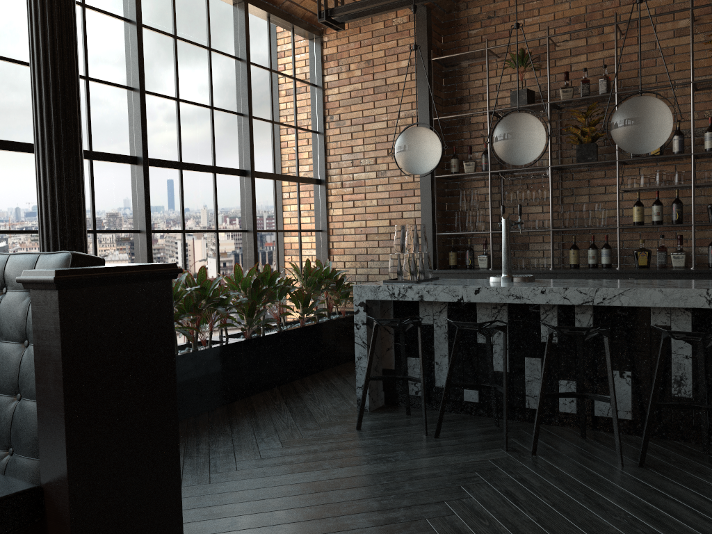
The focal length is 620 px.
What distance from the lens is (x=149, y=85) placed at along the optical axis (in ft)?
15.7

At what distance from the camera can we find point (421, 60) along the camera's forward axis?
20.0ft

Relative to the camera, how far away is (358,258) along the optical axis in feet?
21.6

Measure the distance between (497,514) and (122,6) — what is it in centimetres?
427

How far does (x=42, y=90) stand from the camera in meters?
2.71

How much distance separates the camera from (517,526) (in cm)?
257

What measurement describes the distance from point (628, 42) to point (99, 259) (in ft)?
16.9

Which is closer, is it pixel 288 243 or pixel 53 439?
pixel 53 439

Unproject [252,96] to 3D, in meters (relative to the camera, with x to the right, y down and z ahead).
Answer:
(-0.98, -1.61, 5.83)

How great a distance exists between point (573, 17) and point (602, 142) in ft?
3.93

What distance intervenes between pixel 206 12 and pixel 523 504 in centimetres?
462

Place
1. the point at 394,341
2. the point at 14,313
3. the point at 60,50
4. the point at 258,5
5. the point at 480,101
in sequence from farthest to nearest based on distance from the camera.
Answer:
the point at 480,101
the point at 258,5
the point at 394,341
the point at 60,50
the point at 14,313

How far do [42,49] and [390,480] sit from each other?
258cm

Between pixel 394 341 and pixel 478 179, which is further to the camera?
pixel 478 179

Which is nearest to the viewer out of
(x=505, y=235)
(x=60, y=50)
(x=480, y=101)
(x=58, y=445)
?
(x=58, y=445)

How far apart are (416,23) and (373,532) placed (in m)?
5.02

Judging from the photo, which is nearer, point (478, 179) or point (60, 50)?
point (60, 50)

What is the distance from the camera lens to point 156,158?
482 cm

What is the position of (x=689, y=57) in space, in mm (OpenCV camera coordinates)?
(2844, -1788, 5261)

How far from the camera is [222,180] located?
5.48m

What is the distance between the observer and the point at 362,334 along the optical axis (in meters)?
4.35

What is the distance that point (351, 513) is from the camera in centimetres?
274

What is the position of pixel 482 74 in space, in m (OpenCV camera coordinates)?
(1.28, -1.94, 6.20)
